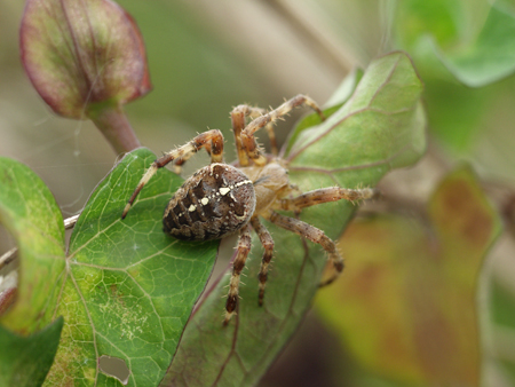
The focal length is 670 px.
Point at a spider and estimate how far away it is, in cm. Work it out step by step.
Position in the image: (245, 194)
Endpoints: (147, 171), (373, 196)
Size in pixels = sqrt((373 - 147)^2 + (196 - 171)^2) = 227 px
True size ≈ 2.7 cm
Depth = focal length * true size / size in pixels = 670 * 2.7 / 227 = 8.0 cm
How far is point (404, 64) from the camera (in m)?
0.07
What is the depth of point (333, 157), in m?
0.07
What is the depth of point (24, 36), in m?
0.07
